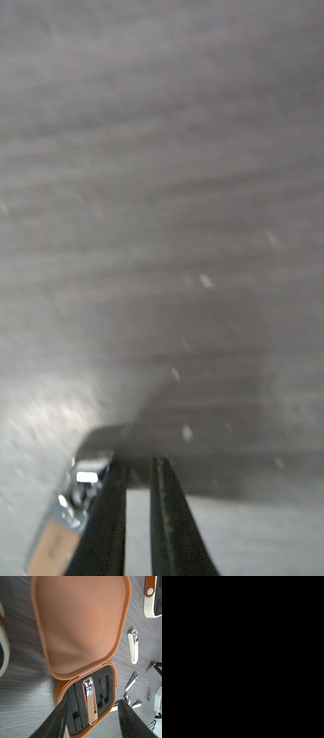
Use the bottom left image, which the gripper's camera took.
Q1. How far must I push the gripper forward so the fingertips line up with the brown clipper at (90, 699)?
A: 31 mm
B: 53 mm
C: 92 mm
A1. A

